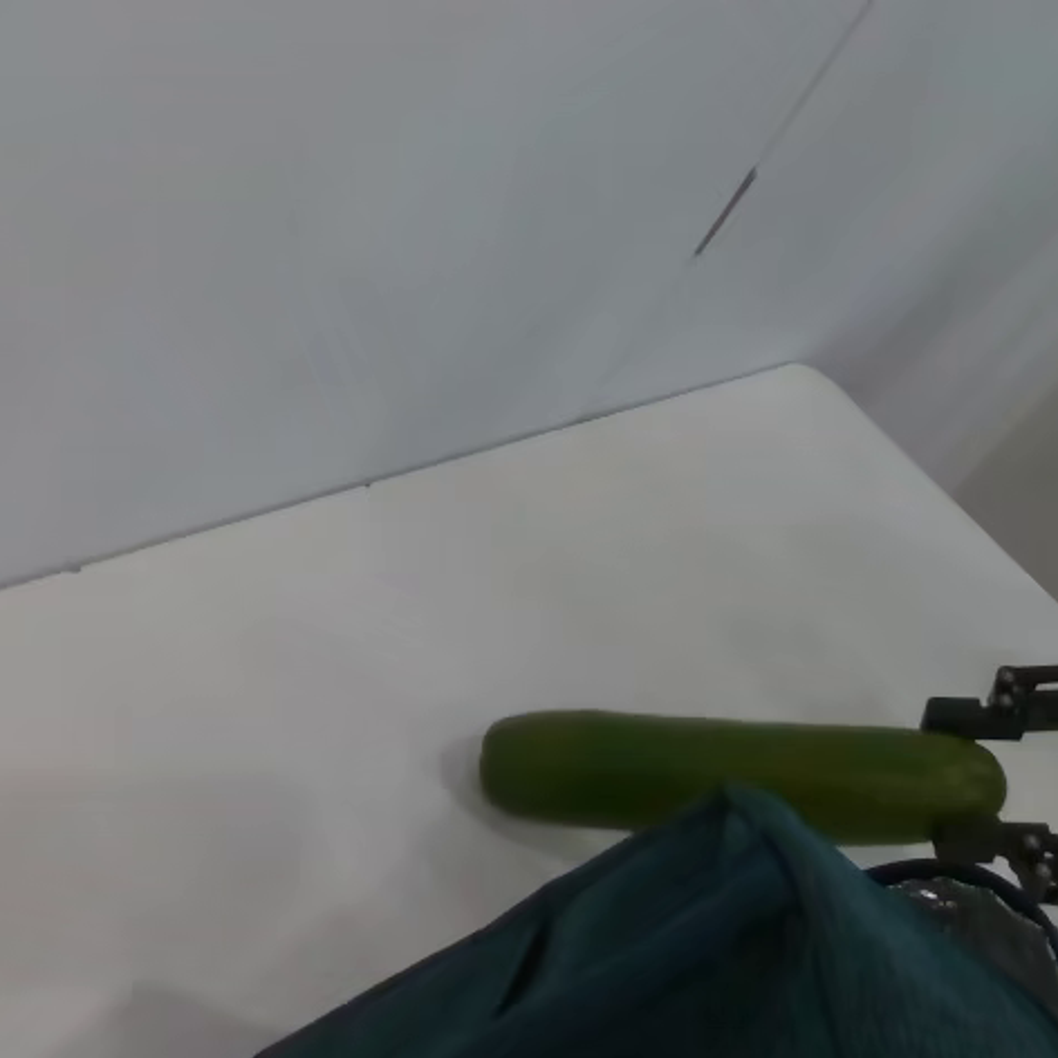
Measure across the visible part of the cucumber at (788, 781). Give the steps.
Physical size ≈ 17.5 cm
Edge pixels: (480, 763), (1006, 794)
Size in pixels = sqrt((1006 - 480)^2 + (794 - 763)^2) = 527 px
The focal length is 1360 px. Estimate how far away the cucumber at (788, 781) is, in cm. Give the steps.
Depth = focal length * physical size / size in pixels = 1360 * 17.5 / 527 = 45.2 cm
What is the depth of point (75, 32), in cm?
28.7
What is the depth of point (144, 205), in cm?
34.0
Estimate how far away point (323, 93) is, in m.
0.351
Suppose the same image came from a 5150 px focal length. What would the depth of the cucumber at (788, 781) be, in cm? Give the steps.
Depth = focal length * physical size / size in pixels = 5150 * 17.5 / 527 = 171.0 cm
